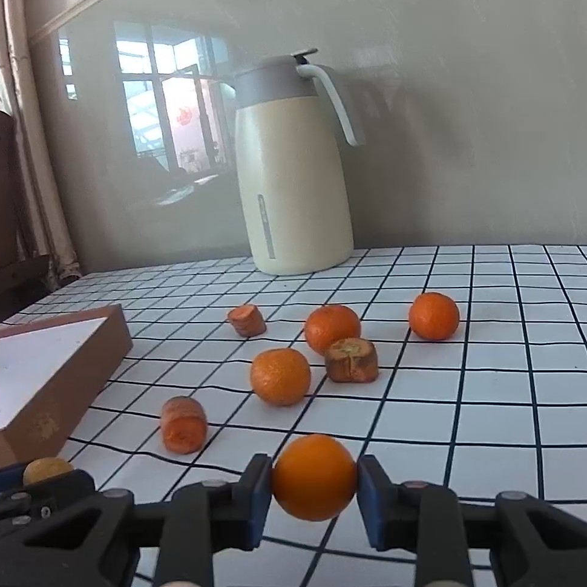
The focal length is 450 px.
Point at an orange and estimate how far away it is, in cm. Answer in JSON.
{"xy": [314, 478], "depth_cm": 12.3}
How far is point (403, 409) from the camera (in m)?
0.27
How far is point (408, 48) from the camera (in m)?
0.48
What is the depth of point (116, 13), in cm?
57.1
